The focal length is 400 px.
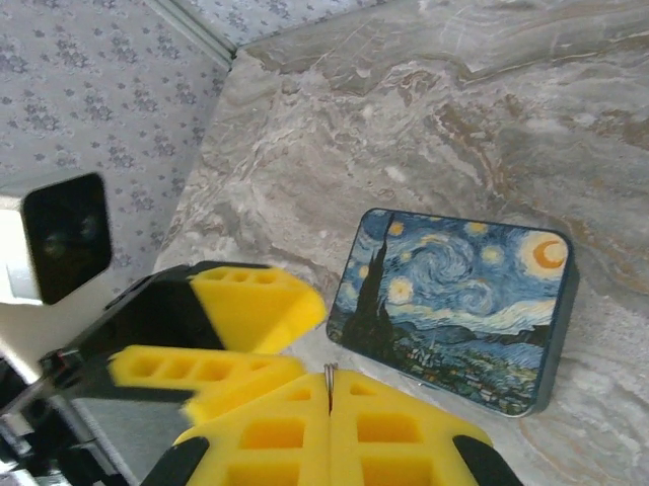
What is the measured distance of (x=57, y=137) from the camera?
614 millimetres

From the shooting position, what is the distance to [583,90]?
1.185 ft

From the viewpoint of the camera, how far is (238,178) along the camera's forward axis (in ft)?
2.08

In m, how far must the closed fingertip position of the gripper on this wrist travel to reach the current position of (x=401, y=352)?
0.23

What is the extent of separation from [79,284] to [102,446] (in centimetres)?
5.3

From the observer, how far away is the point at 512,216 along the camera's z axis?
0.36m

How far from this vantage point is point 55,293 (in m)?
0.12

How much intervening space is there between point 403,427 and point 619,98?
39.5 cm

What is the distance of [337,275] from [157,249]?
0.45 m

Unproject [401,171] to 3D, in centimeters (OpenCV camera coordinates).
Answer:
(8.5, -8.1, 45.4)

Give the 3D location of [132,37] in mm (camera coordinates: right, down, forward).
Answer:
(-336, -355, 678)

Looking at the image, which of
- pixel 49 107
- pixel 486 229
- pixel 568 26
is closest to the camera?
pixel 486 229

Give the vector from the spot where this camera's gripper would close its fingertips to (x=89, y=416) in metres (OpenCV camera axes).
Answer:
(-0.073, 0.017, 0.025)

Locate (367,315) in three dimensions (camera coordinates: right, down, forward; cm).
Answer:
(3.5, 6.2, 33.6)

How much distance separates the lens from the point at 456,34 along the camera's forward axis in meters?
0.47

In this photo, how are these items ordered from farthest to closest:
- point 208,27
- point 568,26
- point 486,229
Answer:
1. point 208,27
2. point 568,26
3. point 486,229

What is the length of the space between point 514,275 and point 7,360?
0.911 ft

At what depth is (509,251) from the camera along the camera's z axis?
28.3cm

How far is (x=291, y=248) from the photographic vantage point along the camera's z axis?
517 mm

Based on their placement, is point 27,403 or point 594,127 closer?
point 27,403

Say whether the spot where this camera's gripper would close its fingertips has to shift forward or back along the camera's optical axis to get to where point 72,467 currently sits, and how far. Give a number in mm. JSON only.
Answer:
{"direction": "forward", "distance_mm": 34}

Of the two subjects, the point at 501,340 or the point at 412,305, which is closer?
the point at 501,340

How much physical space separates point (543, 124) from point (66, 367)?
0.41 m

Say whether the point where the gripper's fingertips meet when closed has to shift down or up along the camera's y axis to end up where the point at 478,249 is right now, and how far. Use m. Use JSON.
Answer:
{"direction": "up", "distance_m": 0.030}

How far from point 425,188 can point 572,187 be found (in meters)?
0.14

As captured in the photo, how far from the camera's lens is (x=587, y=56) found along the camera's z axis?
36.8cm

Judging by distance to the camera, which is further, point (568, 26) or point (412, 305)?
point (568, 26)
